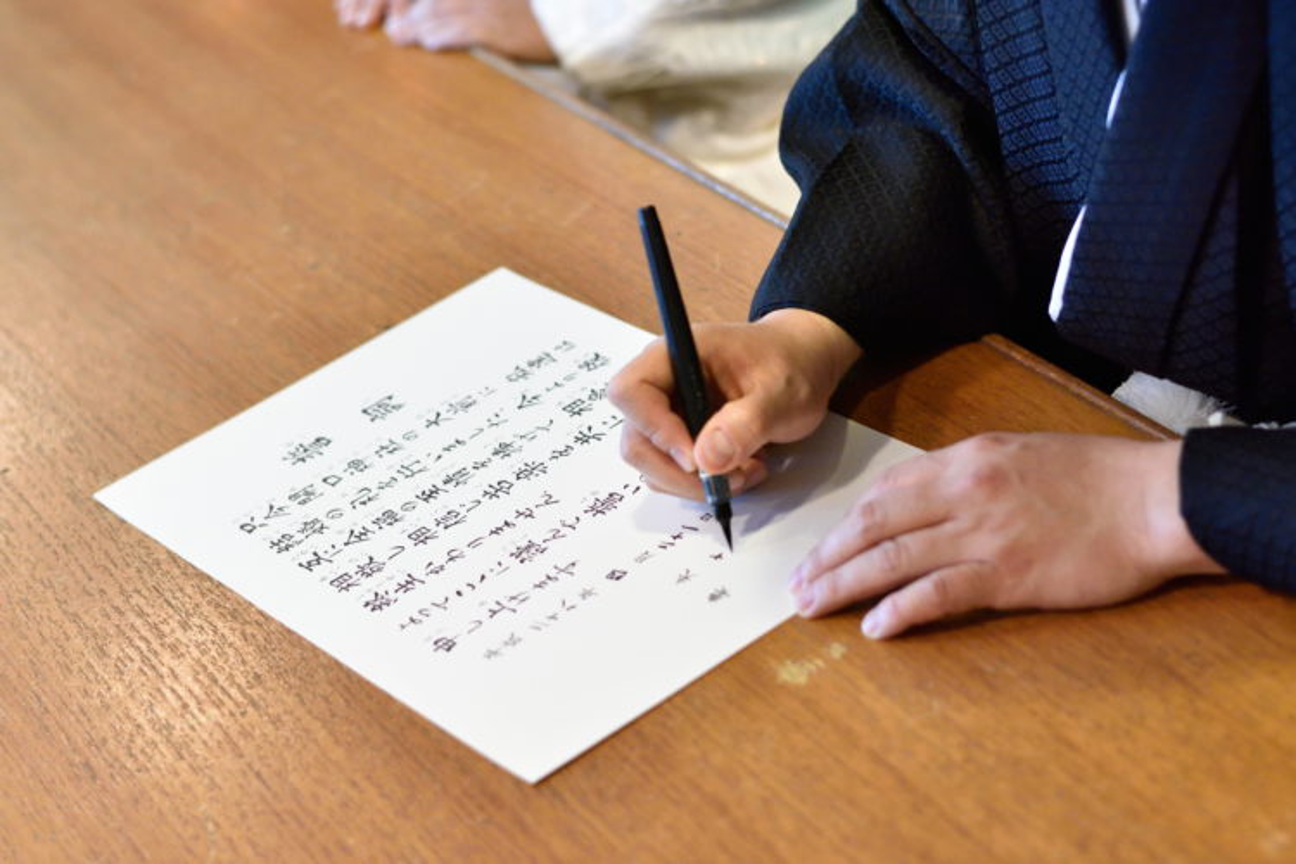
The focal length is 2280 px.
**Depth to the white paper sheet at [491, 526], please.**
103.1 centimeters

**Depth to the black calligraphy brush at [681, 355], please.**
100.0 centimeters

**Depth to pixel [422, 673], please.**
96.2 centimeters

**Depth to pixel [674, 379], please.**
101.8 centimeters

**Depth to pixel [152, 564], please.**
105.8 centimeters

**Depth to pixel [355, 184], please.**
135.4 centimeters

